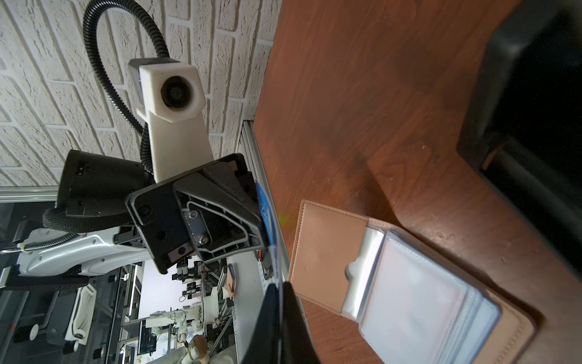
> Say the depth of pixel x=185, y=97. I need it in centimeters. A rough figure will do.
16
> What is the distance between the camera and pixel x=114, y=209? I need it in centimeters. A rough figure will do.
20
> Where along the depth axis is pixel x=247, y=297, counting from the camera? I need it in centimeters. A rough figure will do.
60
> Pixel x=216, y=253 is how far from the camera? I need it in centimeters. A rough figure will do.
18
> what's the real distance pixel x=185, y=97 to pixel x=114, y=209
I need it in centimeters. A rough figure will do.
13
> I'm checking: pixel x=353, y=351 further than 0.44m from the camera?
Nope.
